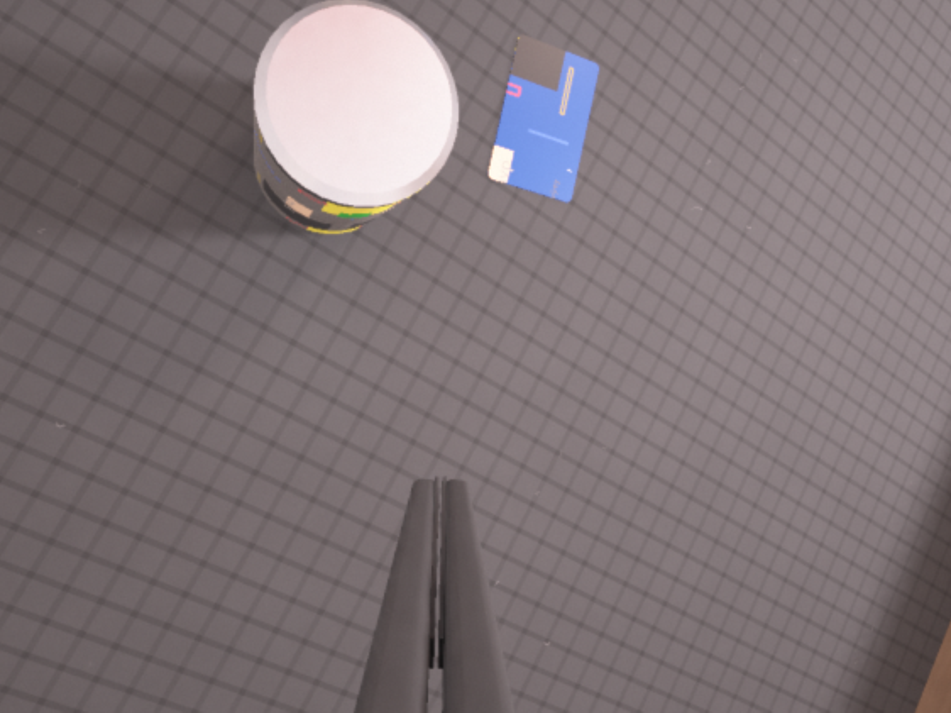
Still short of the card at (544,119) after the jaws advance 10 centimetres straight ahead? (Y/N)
Y
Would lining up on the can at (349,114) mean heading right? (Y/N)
N
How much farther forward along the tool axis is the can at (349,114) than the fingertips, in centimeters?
11.8 centimetres
